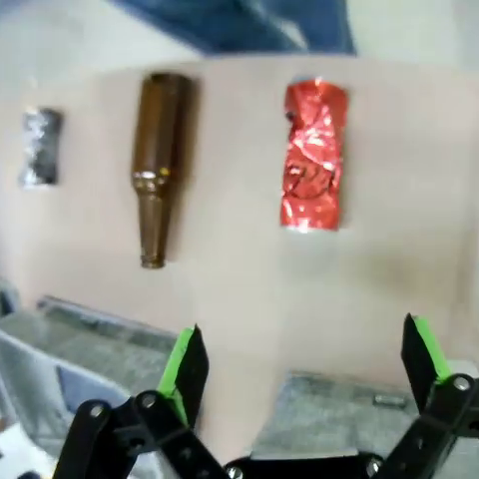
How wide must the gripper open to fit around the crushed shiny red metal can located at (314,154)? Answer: Somewhere near 4.5 cm.
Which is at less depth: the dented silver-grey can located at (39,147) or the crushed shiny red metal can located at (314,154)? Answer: The closer one is the crushed shiny red metal can.
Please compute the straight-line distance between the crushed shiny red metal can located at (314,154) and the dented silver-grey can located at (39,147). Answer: About 35.5 cm.
